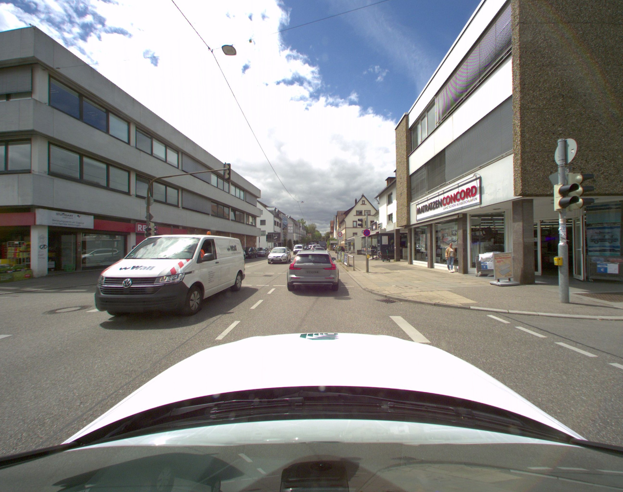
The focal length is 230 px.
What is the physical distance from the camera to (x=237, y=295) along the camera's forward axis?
749 centimetres

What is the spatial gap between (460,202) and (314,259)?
7.26 metres

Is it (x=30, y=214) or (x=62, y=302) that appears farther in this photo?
(x=30, y=214)

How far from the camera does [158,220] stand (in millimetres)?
19117

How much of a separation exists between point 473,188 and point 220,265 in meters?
10.3

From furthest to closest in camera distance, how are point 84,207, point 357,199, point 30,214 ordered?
1. point 357,199
2. point 84,207
3. point 30,214

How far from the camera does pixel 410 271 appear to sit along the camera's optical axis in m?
12.9

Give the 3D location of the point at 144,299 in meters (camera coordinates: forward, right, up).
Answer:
(5.08, -3.73, -1.19)

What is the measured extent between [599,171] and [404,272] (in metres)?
7.51

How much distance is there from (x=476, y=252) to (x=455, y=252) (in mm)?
979

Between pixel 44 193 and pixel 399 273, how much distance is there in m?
18.5

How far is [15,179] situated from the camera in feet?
37.5

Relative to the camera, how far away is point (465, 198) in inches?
408

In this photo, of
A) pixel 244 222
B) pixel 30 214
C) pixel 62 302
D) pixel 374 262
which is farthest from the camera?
pixel 244 222

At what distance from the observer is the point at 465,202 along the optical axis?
10.3 metres

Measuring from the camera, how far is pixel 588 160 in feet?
23.6

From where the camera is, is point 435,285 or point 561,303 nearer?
point 561,303

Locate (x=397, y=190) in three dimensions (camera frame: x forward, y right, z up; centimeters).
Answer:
(1861, 653, 424)

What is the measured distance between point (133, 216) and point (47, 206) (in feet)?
16.4

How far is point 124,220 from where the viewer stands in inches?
660

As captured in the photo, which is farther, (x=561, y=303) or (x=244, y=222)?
(x=244, y=222)

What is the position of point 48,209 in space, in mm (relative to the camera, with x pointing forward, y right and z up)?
(12412, -14235, 1829)

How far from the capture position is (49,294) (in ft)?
27.7
